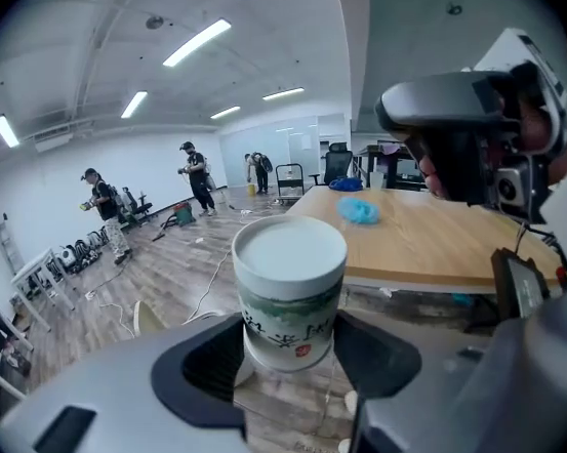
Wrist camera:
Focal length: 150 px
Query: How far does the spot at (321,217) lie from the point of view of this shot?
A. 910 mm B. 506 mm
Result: B. 506 mm
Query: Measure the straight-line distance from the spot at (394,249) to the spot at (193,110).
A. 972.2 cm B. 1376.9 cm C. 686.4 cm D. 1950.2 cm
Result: C. 686.4 cm
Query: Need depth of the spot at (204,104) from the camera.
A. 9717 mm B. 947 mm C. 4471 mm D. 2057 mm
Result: C. 4471 mm
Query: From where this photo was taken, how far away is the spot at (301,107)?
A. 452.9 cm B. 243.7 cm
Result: A. 452.9 cm
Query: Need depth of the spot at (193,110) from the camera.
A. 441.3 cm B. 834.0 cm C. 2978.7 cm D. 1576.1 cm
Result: A. 441.3 cm
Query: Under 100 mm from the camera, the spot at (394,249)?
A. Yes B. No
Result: B. No
